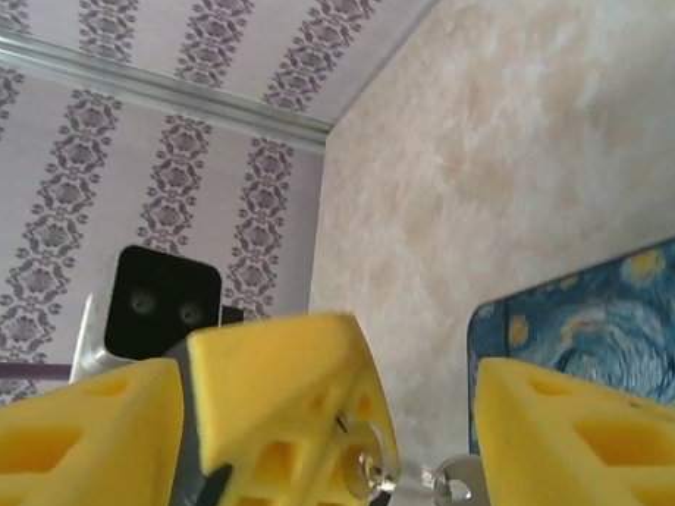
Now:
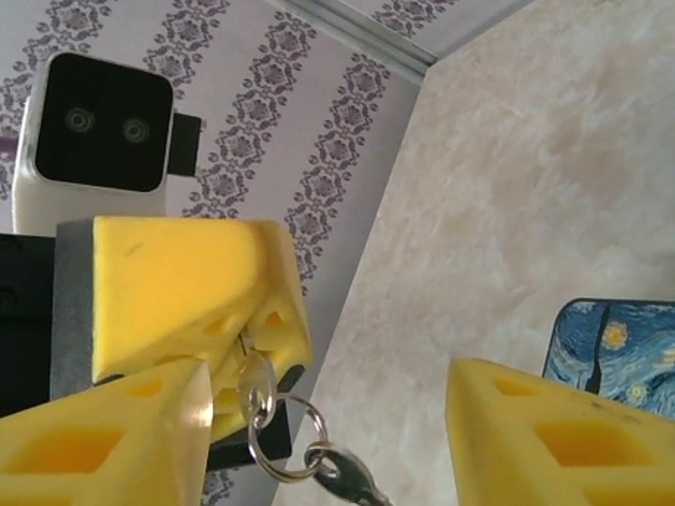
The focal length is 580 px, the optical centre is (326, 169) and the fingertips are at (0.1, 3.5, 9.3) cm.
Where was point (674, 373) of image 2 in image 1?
[574, 348]
